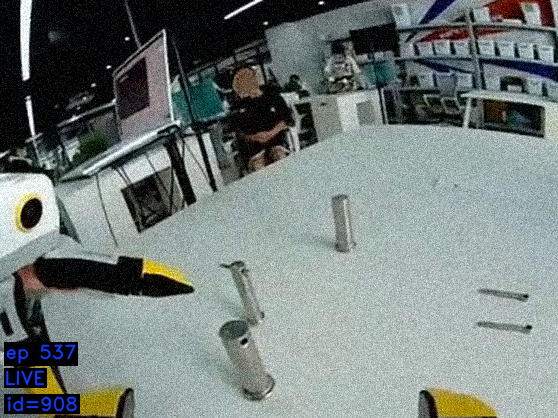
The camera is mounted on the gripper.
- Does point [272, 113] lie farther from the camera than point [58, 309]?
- Yep
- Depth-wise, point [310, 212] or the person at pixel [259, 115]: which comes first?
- Point [310, 212]
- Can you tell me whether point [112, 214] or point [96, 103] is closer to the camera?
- Point [112, 214]
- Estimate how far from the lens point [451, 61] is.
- Approximately 4.07 metres
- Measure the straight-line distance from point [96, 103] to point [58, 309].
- Approximately 5.33 metres
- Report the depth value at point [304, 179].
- Approximately 0.63 metres
